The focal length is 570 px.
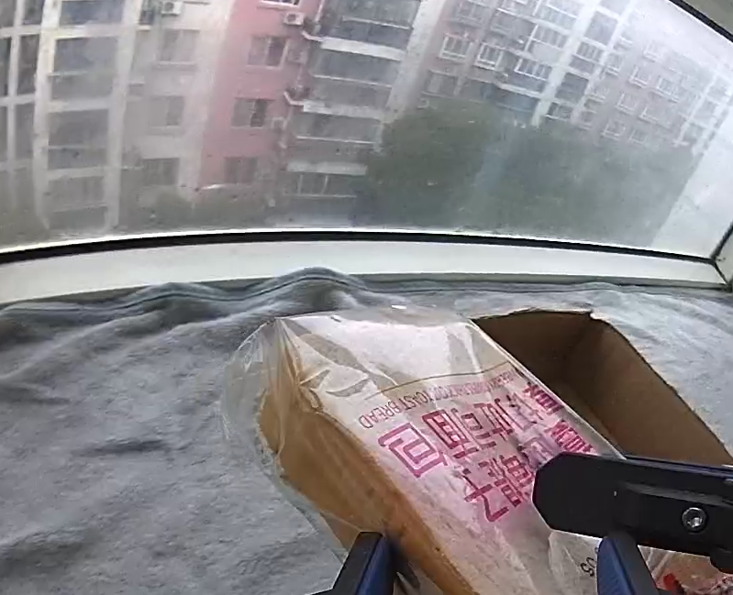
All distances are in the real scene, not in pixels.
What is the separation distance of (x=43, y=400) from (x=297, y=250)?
0.710ft

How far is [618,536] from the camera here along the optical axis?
0.334 feet

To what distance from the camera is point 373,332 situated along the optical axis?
147 mm

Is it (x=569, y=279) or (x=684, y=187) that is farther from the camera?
(x=684, y=187)

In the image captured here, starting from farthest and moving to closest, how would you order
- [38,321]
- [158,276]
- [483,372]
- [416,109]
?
[416,109], [158,276], [38,321], [483,372]

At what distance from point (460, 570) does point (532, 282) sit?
17.26 inches

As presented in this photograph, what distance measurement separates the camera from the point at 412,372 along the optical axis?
0.141 m

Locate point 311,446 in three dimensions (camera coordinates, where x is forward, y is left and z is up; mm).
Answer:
(126, 13, -33)

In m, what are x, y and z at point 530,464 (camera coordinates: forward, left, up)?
(0.133, -0.041, -0.042)

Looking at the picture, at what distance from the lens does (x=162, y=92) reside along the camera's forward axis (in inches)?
13.20

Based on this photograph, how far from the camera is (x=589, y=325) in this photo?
37.7 centimetres

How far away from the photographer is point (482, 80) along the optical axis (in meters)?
0.411

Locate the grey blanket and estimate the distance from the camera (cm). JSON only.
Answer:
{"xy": [51, 489], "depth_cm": 24.5}

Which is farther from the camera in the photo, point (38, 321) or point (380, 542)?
point (38, 321)

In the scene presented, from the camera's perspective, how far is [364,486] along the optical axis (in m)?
0.116

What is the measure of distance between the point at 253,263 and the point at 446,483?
1.040ft

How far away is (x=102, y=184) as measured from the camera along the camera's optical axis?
354 millimetres

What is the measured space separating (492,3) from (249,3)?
0.170m
